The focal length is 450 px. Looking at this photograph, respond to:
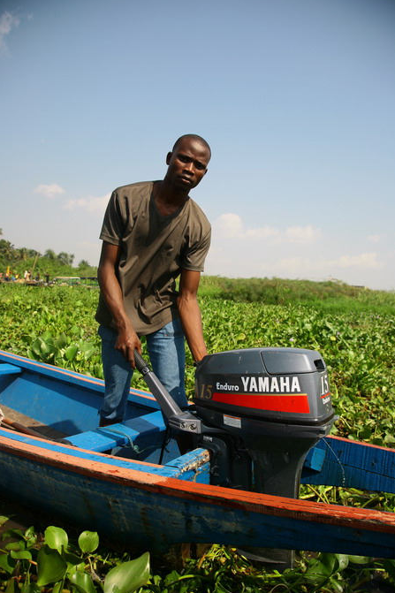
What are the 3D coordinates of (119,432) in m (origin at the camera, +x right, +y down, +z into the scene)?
(-0.43, 0.75, 2.45)

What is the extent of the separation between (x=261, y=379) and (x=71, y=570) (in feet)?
3.47

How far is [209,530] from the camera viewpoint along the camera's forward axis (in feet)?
5.42

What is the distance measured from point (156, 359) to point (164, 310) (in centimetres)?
28

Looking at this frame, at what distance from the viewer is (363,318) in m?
12.8

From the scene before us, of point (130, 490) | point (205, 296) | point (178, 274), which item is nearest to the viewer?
point (130, 490)

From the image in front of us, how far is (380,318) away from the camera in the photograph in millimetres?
12856

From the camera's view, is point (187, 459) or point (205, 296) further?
point (205, 296)

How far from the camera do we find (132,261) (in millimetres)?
2434

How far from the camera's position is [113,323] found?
2337 millimetres

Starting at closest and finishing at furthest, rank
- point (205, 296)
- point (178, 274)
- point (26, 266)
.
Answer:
point (178, 274) < point (205, 296) < point (26, 266)

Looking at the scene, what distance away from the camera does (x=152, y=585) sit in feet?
5.83

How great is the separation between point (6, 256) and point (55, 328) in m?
65.7

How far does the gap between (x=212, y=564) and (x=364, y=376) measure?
3.01 meters

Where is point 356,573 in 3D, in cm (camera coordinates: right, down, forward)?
(67, 116, 186)

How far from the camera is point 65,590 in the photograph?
1.77 metres

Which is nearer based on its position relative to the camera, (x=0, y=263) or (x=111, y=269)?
(x=111, y=269)

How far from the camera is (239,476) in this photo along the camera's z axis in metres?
1.85

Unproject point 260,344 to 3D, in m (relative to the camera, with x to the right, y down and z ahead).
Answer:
(0.93, 0.71, 6.63)

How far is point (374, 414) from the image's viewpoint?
3.79 m

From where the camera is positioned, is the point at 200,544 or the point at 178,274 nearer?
the point at 200,544

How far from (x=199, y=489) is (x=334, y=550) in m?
0.48

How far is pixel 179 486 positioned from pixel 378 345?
566cm
